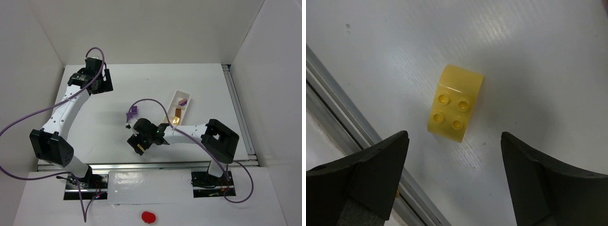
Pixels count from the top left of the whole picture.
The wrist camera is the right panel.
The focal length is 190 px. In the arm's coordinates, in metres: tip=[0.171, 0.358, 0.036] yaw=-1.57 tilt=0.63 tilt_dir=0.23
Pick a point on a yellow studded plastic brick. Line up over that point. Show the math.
Yellow studded plastic brick: at (454, 111)
Where the gripper would land: (454, 135)
Offset right in the picture ~ 0.001 m
Offset up in the picture ~ 0.021 m
Picture right, in the arm's axes = (cos(yaw), sin(yaw)) = (cos(-1.57), sin(-1.57)) = (0.001, -1.000)
Picture up, in the arm's axes = (-sin(yaw), cos(yaw)) = (1.000, 0.001)
Move = offset right * picture right + offset up * picture up = 0.001 * (0.001, -1.000) + 0.021 * (1.000, 0.001) = (0.021, -0.001) m
Goal = tip + move = (0.171, 0.358) + (0.021, -0.001) = (0.192, 0.357) m
Length of the move = sqrt(0.021**2 + (-0.001)**2) = 0.021 m
Already lined up (within 0.02 m)? 0.021 >= 0.02, so no
